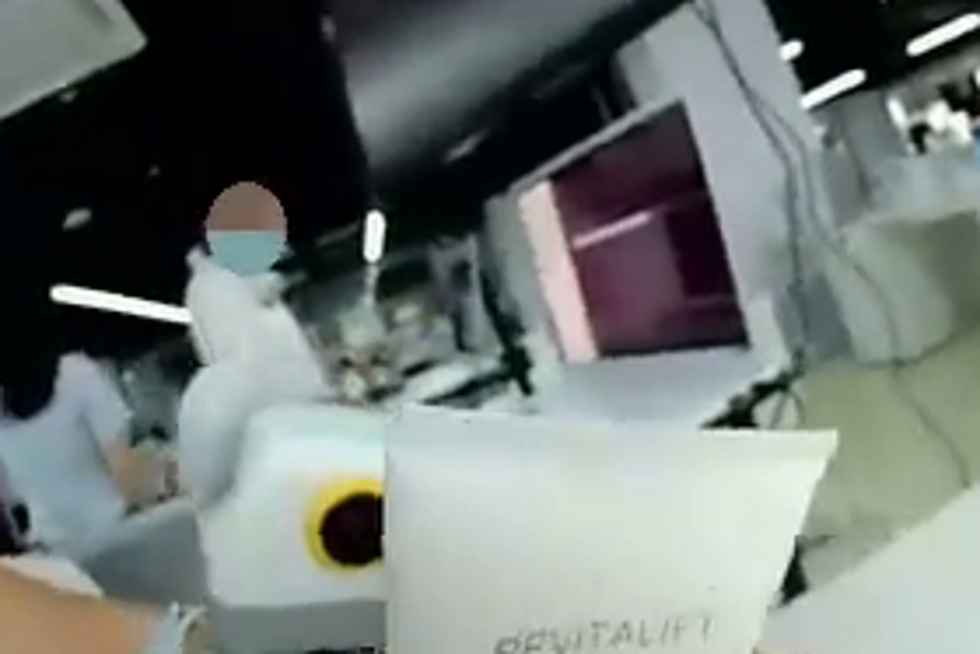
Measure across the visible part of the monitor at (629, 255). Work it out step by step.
Physical size ≈ 21.6 cm
Endpoints: (596, 141), (657, 353)
Apparent size = √((657 - 596)² + (353 - 141)²) = 221 px
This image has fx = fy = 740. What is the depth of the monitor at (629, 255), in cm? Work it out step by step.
Distance from the camera = focal length · physical size / apparent size = 740 · 21.6 / 221 = 72.3 cm
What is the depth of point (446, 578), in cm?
7.7
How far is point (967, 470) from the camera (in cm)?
208.6
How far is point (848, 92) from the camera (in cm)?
419.6
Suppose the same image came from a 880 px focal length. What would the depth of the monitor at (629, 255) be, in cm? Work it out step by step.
Distance from the camera = focal length · physical size / apparent size = 880 · 21.6 / 221 = 86.0 cm
